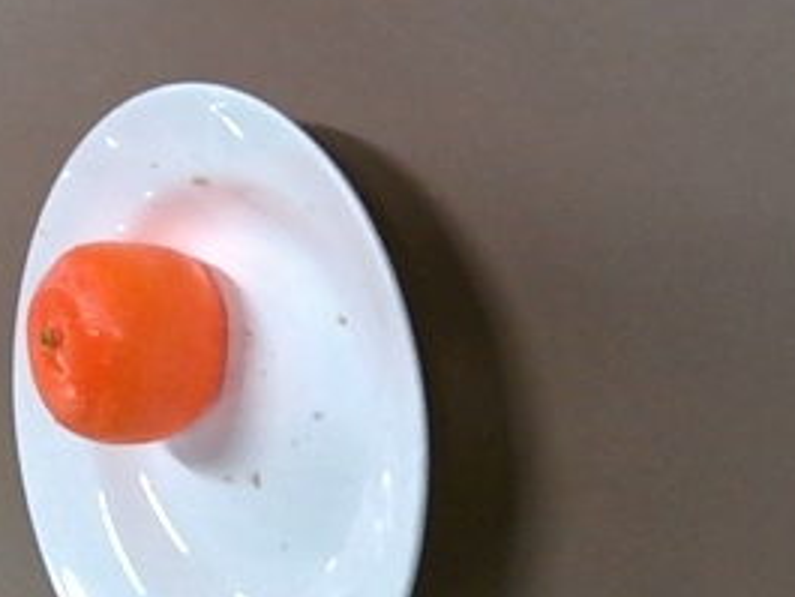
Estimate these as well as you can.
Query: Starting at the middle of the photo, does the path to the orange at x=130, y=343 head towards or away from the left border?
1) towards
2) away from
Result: 1)
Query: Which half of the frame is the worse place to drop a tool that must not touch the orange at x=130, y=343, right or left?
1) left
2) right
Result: 1)
